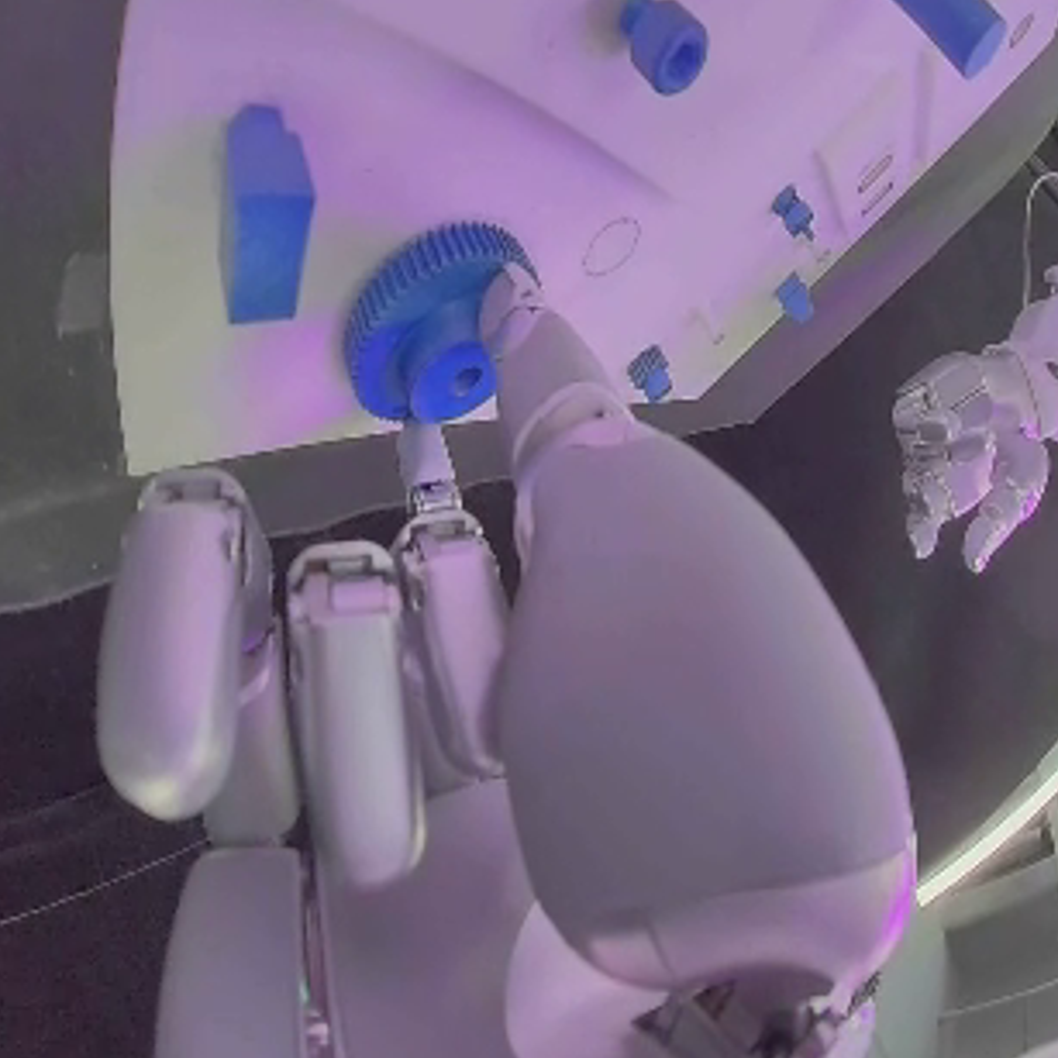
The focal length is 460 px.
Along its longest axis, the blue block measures 1.2 inches.
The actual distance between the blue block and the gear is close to 2.4 inches.
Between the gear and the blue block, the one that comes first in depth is the blue block.
